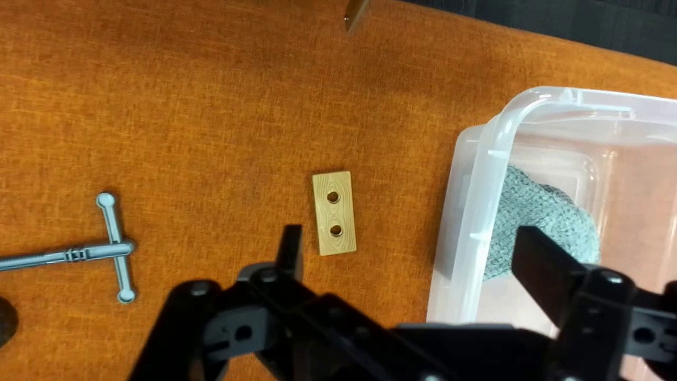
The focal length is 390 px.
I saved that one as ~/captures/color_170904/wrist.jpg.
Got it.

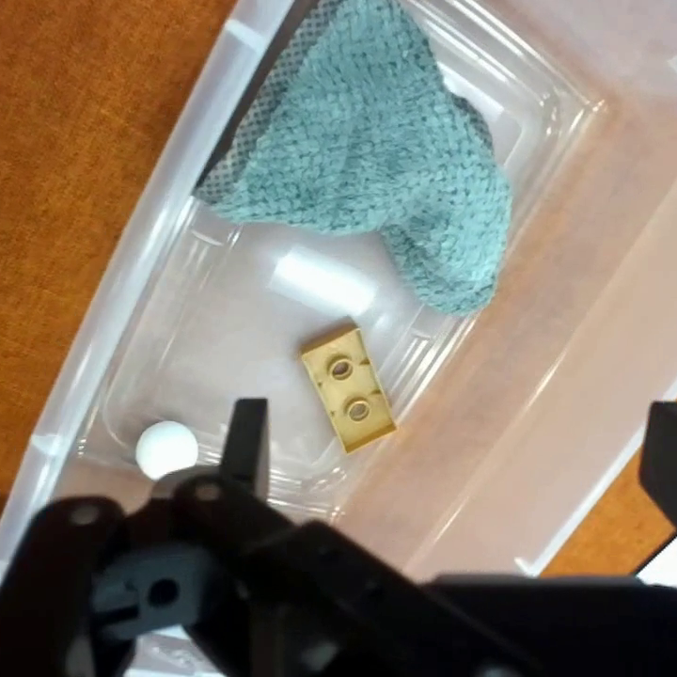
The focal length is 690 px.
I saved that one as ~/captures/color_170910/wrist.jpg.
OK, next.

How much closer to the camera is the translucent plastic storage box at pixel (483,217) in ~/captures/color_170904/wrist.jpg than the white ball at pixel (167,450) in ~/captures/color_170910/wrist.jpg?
119mm
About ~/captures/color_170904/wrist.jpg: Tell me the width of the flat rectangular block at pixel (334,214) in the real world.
approximately 41mm
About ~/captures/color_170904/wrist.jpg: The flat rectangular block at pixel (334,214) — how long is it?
approximately 91mm
